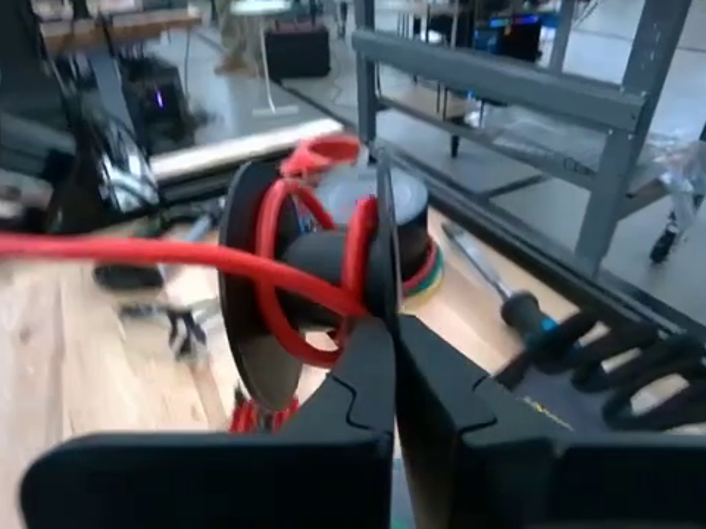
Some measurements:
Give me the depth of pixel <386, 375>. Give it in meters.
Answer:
0.075 meters
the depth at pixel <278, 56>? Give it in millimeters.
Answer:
3875 millimeters
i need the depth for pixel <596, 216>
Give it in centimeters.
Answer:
125.3 centimeters
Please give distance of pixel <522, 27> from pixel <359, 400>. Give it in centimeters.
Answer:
264.0 centimeters
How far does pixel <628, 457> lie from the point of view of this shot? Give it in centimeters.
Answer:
3.5 centimeters
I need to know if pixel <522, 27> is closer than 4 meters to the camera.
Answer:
yes
